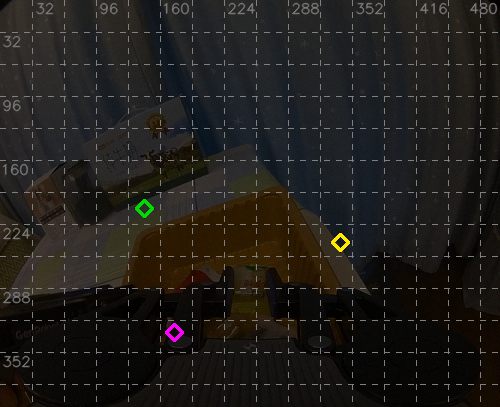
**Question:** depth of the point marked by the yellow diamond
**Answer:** 92.7 cm

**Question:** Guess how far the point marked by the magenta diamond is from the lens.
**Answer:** 5.9 cm

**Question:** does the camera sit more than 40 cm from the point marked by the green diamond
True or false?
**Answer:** true

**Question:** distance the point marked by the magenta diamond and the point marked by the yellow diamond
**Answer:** 96.2 cm

